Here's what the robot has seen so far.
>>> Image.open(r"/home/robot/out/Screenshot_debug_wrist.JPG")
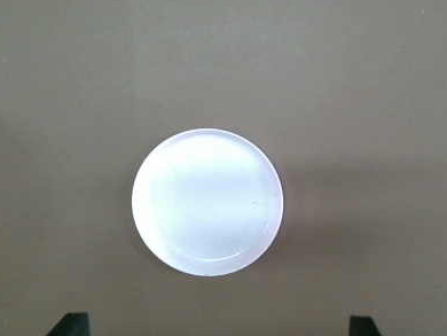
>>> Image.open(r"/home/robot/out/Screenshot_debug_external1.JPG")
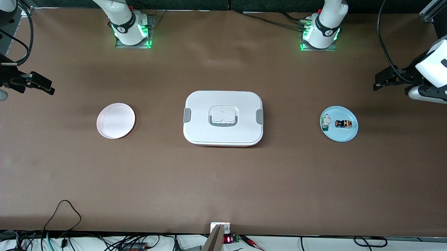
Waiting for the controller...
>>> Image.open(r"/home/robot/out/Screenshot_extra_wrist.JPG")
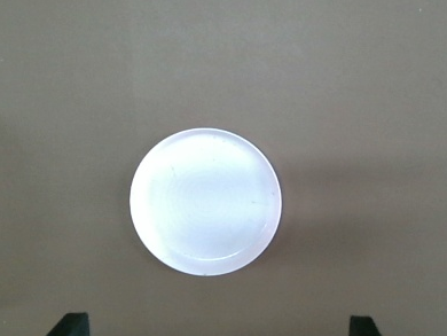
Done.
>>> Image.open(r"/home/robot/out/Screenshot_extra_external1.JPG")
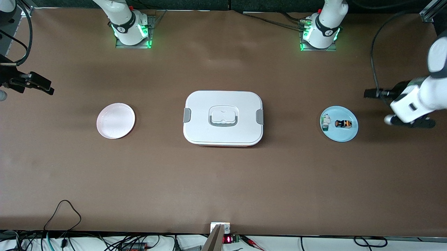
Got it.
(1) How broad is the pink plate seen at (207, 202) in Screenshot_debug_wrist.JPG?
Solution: 7.3 inches
